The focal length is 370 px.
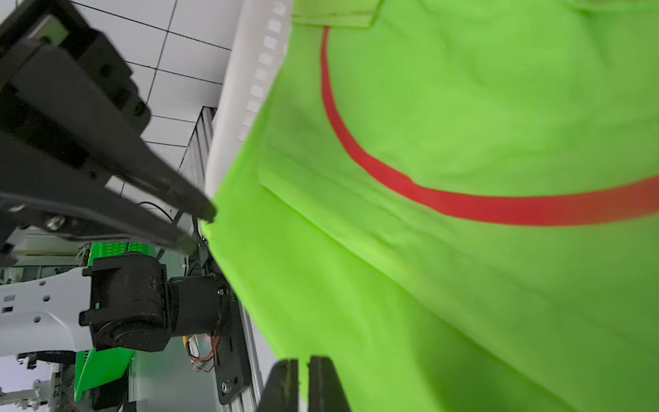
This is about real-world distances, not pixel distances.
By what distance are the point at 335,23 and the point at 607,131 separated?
13.0cm

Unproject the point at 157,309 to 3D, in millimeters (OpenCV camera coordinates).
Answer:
(-162, 89, 346)

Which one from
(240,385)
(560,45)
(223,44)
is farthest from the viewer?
(223,44)

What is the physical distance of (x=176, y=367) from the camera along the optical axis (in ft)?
1.905

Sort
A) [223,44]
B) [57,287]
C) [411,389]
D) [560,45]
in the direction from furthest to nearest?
1. [223,44]
2. [57,287]
3. [411,389]
4. [560,45]

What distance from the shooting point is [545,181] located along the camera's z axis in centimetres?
9.6

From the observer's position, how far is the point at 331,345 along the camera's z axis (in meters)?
0.147

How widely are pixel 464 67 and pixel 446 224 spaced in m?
0.045

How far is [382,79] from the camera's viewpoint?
0.463ft

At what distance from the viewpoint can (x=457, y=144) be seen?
11.5 centimetres

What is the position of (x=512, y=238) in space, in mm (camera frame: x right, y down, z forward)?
(48, 7, 103)

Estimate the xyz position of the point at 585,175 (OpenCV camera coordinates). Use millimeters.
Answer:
(58, -7, 89)

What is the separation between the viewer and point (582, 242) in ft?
0.299

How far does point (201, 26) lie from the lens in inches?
19.48

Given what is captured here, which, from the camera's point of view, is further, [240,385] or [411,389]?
[240,385]

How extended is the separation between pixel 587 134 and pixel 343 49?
4.22 inches

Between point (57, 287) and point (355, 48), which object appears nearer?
point (355, 48)

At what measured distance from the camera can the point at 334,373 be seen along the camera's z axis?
0.286 feet

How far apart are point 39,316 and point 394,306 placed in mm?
318

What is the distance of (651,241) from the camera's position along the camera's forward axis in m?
0.083

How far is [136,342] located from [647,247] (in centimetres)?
39.1

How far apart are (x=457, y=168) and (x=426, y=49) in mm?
40

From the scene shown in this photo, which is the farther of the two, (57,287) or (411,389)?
(57,287)
